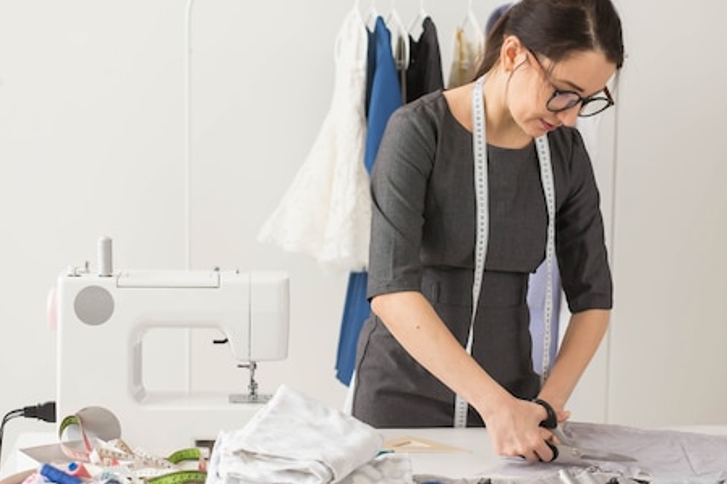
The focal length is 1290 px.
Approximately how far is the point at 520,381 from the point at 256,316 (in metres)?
0.55

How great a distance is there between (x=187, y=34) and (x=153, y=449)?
4.97 ft

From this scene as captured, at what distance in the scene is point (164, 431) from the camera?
2275 millimetres

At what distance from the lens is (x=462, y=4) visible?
388cm

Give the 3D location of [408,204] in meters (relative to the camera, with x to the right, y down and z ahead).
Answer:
(0.08, -0.07, 2.31)

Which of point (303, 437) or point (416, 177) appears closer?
point (303, 437)

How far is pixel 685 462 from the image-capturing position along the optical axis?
2.12m

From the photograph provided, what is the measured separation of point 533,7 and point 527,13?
0.02 m

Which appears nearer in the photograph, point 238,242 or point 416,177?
point 416,177

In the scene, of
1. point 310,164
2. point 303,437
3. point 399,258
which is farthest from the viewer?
point 310,164

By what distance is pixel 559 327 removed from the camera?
3540 mm

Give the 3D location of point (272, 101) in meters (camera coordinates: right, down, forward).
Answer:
(-0.27, -0.42, 3.87)

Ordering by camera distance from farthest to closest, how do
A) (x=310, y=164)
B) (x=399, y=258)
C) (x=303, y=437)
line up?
1. (x=310, y=164)
2. (x=399, y=258)
3. (x=303, y=437)

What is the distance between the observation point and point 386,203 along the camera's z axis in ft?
7.60

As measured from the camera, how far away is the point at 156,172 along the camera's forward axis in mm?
3872

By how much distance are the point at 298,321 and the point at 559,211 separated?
1564mm

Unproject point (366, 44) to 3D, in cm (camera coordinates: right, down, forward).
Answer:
(1, -52, 344)

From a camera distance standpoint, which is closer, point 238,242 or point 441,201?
point 441,201

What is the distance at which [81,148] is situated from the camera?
152 inches

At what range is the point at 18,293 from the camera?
388 centimetres

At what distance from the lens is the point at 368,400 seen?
2482 millimetres

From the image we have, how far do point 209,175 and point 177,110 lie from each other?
0.21 meters

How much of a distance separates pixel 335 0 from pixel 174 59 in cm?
51
